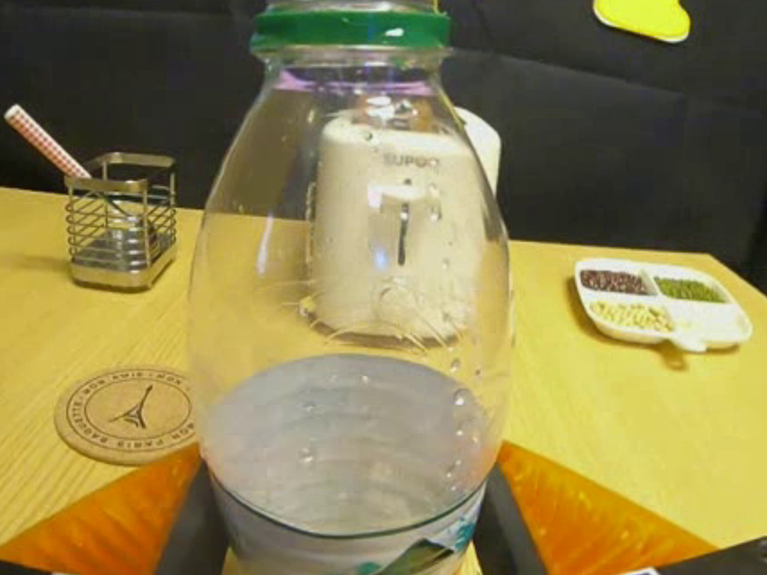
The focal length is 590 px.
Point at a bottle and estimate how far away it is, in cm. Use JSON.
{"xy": [350, 285], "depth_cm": 9.2}
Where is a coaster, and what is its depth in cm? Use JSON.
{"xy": [128, 411], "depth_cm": 28.7}
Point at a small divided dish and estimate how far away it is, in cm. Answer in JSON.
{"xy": [653, 303], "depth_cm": 46.1}
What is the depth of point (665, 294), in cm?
47.9
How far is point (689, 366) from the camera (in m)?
0.389
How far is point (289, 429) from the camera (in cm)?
9.5
